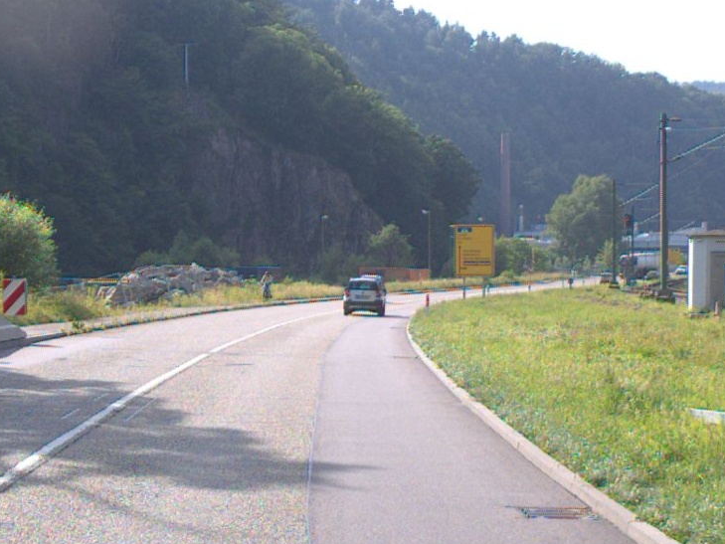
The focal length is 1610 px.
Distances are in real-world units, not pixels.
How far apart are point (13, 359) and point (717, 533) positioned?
20.7 m

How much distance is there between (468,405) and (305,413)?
2.71 meters

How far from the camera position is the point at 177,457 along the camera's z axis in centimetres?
1383

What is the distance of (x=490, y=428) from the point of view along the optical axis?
17.2 m

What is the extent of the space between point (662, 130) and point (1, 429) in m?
55.0

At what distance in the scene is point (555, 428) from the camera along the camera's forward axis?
15.5 metres

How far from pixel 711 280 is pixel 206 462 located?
138ft

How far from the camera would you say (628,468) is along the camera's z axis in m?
12.1

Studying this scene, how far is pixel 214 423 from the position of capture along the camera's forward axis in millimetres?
17216

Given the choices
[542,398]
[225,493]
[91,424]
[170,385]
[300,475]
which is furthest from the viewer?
[170,385]

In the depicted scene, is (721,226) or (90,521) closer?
(90,521)

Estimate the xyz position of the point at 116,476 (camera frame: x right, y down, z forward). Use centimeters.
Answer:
(-192, 152, 1246)

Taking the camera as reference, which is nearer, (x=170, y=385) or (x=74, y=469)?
(x=74, y=469)

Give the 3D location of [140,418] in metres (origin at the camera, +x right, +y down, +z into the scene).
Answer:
(-2.44, 1.53, 17.55)

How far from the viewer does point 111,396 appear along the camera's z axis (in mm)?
20432

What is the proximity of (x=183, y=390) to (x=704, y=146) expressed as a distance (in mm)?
49272

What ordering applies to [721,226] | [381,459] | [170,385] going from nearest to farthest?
[381,459]
[170,385]
[721,226]

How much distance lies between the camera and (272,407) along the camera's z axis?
757 inches

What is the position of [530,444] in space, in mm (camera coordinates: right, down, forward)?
(1518, 1488, 14653)

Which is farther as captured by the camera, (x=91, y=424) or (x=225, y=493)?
(x=91, y=424)

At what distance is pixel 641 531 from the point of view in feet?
33.0

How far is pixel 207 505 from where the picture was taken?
35.9 feet

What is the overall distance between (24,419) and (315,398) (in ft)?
15.4
